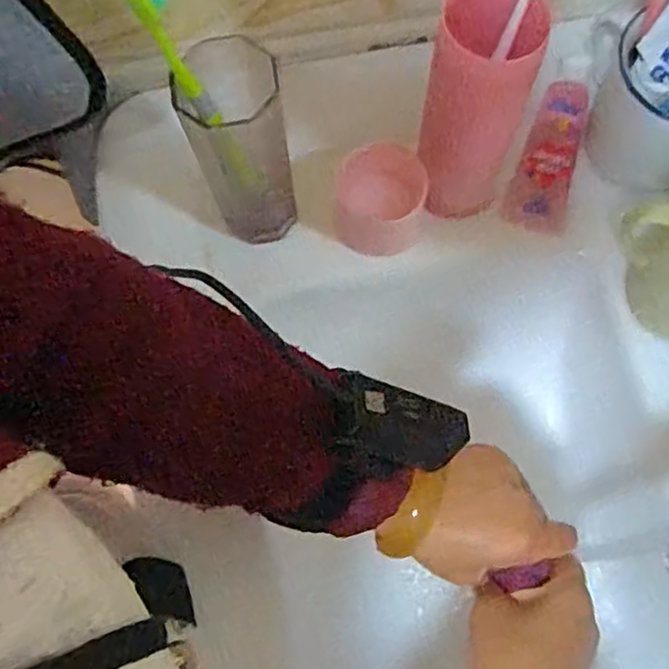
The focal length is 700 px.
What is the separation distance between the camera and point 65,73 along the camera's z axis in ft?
1.342

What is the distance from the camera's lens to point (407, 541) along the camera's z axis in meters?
0.391

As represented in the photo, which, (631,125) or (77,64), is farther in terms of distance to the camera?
(631,125)

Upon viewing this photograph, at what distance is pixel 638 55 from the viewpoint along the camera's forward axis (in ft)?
1.520

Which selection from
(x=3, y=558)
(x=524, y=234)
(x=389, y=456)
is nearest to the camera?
(x=3, y=558)

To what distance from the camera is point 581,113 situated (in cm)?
52.5

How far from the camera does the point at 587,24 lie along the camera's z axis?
55.1 centimetres

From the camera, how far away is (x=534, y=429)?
1.884 feet

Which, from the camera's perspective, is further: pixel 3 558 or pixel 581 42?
pixel 581 42

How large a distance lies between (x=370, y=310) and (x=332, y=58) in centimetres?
19.3

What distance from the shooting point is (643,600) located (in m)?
0.514

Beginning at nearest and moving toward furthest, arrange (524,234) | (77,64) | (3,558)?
(3,558), (77,64), (524,234)

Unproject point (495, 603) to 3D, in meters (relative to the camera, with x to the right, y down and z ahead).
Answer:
(0.095, 0.158, 0.391)

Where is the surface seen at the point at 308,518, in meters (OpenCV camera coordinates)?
(-0.013, 0.098, 0.363)

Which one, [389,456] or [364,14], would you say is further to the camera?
[364,14]

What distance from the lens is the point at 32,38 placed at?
15.26 inches

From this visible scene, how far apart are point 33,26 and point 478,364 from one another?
1.252 feet

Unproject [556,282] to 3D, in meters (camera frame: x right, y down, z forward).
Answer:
(0.168, -0.038, 0.525)

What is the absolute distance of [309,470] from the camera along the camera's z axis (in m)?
0.347

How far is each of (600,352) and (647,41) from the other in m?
0.214

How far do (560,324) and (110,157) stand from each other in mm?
357

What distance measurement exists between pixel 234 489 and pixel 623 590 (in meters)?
0.352

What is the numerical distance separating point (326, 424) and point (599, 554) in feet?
1.078
